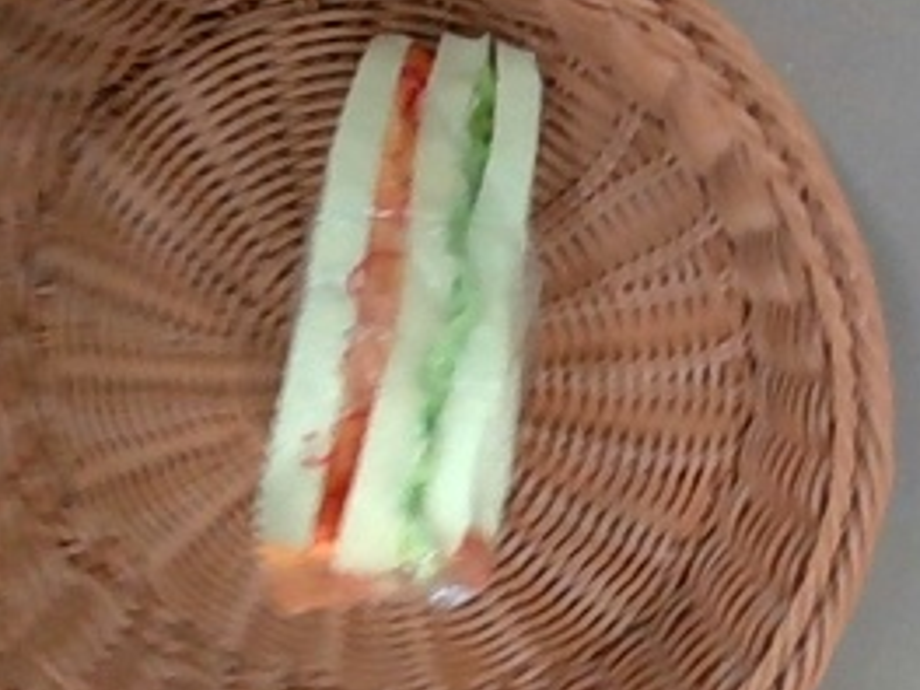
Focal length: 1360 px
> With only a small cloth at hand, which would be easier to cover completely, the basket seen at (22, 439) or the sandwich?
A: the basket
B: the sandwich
B
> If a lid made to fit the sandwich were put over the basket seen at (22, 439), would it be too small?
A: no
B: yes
B
